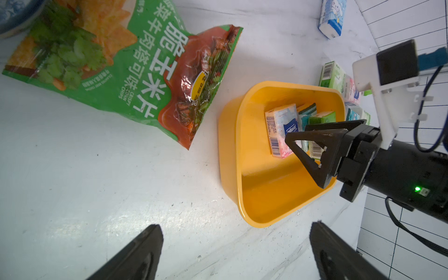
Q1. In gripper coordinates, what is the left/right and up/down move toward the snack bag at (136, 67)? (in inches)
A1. 2.9 inches to the left and 3.2 inches up

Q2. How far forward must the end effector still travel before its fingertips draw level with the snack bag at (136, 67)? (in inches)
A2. around 2.7 inches

